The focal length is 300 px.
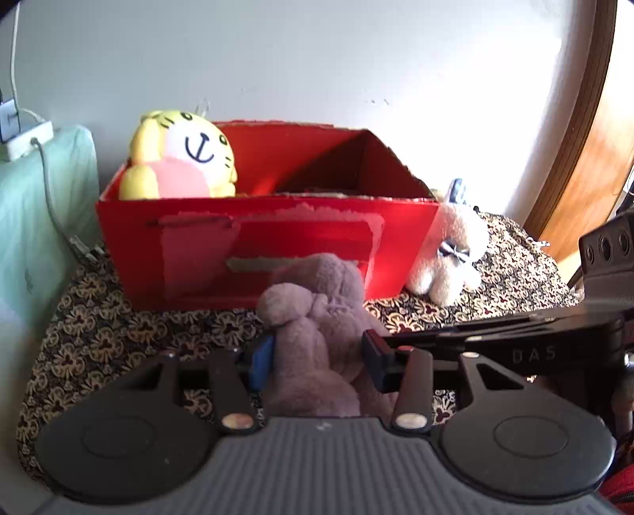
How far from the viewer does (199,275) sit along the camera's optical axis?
0.250 m

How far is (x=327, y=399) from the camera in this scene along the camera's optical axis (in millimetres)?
115

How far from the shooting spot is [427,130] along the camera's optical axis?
467 mm

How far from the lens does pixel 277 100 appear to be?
0.411m

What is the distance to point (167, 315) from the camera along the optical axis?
0.268m

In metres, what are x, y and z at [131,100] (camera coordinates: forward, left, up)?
(0.359, 0.327, 0.275)

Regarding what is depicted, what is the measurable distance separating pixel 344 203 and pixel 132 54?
442 millimetres

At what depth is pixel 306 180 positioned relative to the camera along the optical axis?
42.2 centimetres

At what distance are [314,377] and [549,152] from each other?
70.7 cm

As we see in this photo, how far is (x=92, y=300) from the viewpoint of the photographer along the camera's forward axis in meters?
0.258

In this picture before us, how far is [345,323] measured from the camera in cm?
14.2

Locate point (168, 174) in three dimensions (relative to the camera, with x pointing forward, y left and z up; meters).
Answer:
(0.237, 0.146, 0.083)

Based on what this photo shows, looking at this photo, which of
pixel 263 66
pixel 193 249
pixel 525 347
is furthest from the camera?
pixel 263 66

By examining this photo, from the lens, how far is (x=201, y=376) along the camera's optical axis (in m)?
0.083

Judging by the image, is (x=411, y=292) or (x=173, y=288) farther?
(x=411, y=292)

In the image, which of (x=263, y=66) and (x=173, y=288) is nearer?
(x=173, y=288)

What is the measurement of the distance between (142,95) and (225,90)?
5.81 inches

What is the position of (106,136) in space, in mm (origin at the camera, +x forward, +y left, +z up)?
(385, 395, 230)

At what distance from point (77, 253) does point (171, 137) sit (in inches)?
9.52

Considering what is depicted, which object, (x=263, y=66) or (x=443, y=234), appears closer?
(x=443, y=234)

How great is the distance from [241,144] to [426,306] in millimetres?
311

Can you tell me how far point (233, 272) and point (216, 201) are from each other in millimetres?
75

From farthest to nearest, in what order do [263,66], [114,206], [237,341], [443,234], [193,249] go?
[263,66] → [443,234] → [237,341] → [193,249] → [114,206]
